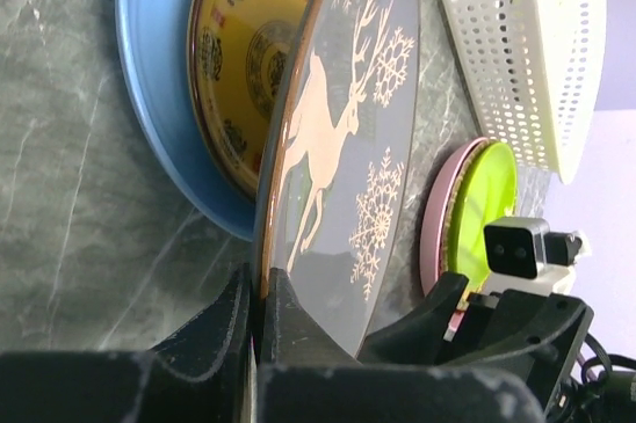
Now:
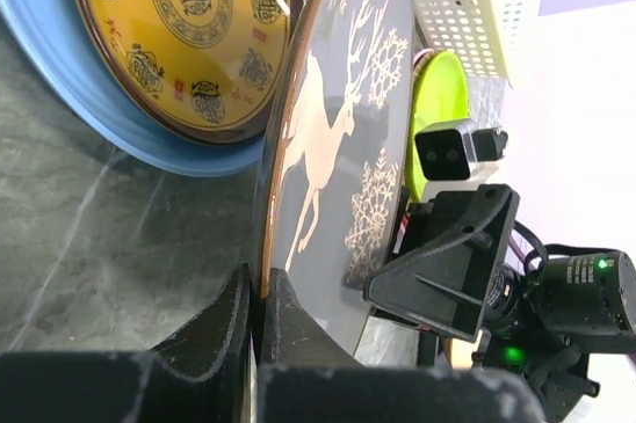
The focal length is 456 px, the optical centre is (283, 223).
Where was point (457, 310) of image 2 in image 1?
hidden
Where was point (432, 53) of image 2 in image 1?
[486, 142]
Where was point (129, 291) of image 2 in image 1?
hidden
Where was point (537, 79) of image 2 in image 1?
[587, 170]
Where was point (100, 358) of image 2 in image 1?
on the gripper
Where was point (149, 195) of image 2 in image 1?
[214, 254]
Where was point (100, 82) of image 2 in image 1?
[192, 153]
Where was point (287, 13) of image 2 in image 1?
hidden
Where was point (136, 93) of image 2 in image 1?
[222, 166]
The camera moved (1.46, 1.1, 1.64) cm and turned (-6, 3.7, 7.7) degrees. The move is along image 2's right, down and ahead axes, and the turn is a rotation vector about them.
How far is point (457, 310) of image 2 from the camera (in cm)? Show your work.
Match in image 1: hidden, so can't triangulate
Depth: about 27.0 cm
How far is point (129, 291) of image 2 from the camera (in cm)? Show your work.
Match in image 1: hidden, so can't triangulate
Depth: about 21.8 cm
